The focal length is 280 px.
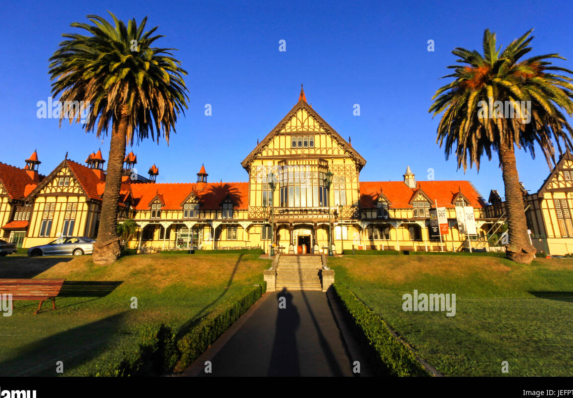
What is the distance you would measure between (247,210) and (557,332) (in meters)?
31.6

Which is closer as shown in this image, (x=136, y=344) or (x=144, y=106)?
(x=136, y=344)

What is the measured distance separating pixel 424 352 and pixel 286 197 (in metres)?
25.5

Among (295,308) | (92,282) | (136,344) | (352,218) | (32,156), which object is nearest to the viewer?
(136,344)

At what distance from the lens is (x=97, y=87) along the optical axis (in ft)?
73.2

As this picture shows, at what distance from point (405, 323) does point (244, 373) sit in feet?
22.8

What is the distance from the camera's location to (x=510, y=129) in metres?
24.6

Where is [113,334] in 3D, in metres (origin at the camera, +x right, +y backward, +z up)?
(-5.89, -9.37, -4.62)

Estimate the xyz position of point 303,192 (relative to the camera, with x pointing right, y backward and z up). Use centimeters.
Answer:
(198, -3240, 74)

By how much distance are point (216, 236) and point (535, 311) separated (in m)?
32.0

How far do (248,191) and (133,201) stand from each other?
18.3 meters

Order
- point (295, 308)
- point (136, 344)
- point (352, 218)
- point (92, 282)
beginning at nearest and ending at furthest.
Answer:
point (136, 344) → point (295, 308) → point (92, 282) → point (352, 218)

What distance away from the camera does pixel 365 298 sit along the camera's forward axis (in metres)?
15.3

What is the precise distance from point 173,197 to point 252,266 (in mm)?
24800

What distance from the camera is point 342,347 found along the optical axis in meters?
8.76

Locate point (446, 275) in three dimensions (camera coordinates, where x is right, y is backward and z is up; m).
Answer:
(11.87, -20.74, -5.70)

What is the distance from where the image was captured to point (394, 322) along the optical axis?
10.7 m

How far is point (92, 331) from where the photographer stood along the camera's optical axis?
9.67 metres

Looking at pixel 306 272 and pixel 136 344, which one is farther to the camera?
pixel 306 272

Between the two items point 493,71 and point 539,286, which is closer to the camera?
point 539,286

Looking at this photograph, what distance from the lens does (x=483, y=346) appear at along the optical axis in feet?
26.8

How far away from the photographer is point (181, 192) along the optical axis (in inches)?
1692

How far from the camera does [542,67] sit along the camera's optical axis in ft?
77.1
